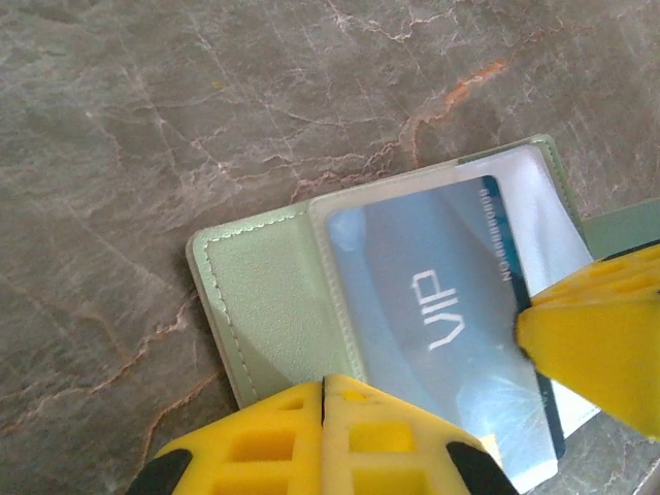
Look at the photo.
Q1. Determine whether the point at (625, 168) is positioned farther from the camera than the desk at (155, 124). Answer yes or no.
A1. yes

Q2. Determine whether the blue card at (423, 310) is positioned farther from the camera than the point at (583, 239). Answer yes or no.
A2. no

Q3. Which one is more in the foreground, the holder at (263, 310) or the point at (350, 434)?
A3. The point at (350, 434), by the look of it.

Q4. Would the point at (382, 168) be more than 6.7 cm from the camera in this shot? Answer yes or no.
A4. yes

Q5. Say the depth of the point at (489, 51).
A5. The depth is 17.7 cm.

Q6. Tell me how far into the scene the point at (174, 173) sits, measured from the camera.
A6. Depth: 9.5 cm.

